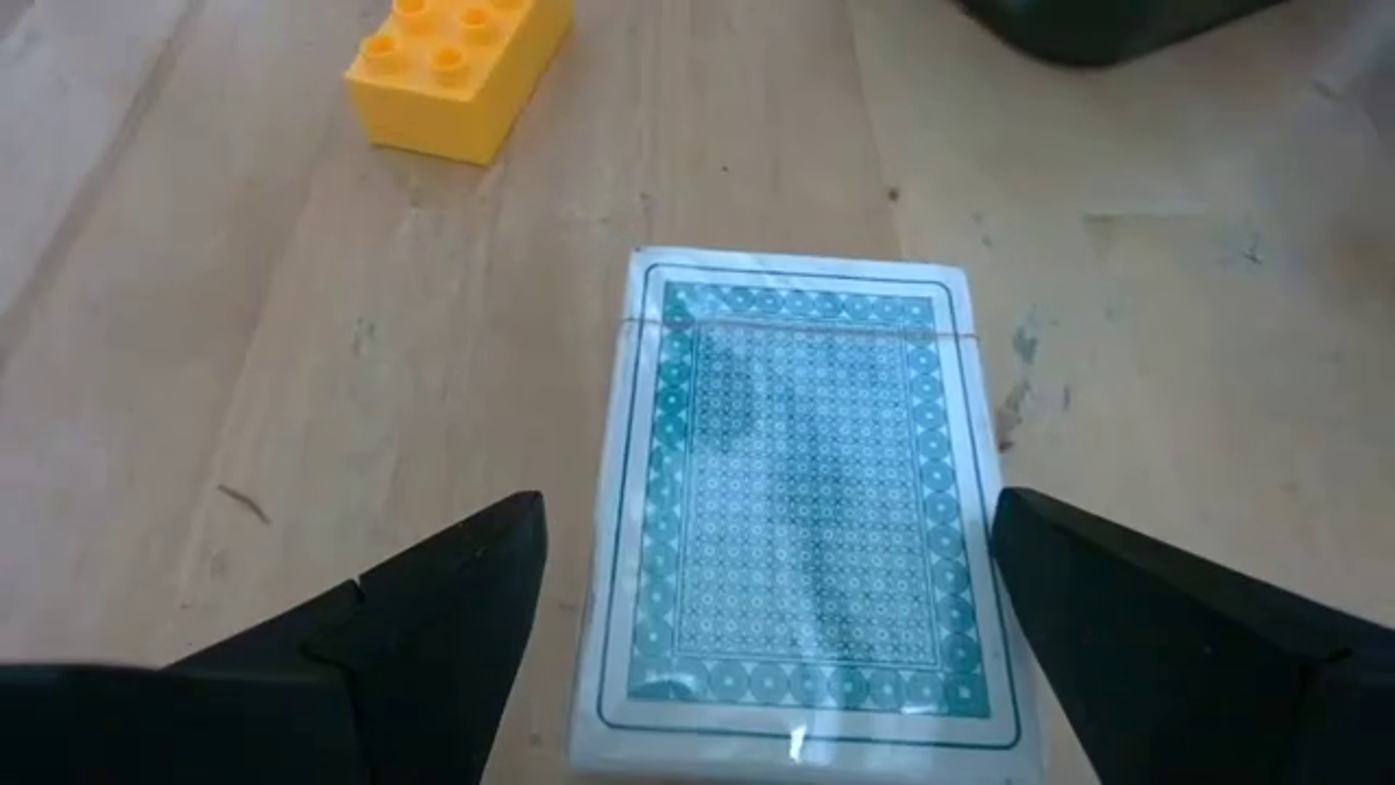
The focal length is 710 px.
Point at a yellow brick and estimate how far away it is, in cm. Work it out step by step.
Pixel: (461, 77)
Endpoints: (349, 82), (535, 82)
Size in pixels = 535 − 349 = 186 px
Actual size ≈ 4.5 cm
Distance = focal length × actual size ÷ size in pixels = 710 × 4.5 ÷ 186 = 17.2 cm
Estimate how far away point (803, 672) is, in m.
0.100
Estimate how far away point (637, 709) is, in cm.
9.7
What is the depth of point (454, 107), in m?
0.160
